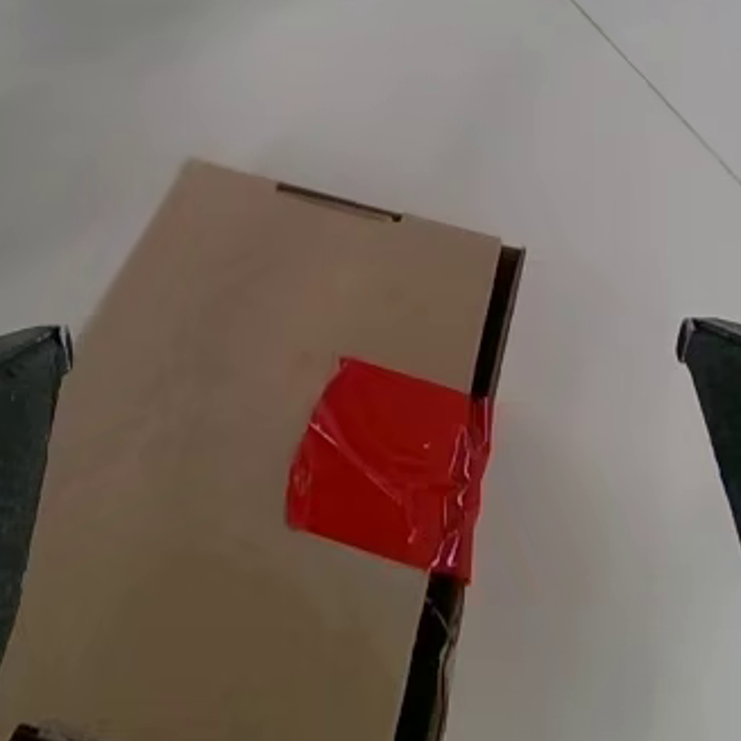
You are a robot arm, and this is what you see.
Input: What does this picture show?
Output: A brown cardboard box with red tape over one edge lies on a pale surface, between two dark gripper fingers.
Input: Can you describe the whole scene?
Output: A brown cardboard box sits on a plain whitish surface, with a shiny, wrinkled piece of red tape stuck over its right edge. Dark gripper fingers reach in from the left and right sides of the view. A thin dark line crosses the pale surface in the upper right corner.
Input: How far into the scene is the tape at (390, 465), counting from the camera (meters)? Leave out the unit.
Output: 0.184
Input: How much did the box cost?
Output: Can't tell from the photo.
Input: Can you tell whether the tape at (390, 465) is broader than 0.09m? Reply YES or NO.
Output: NO
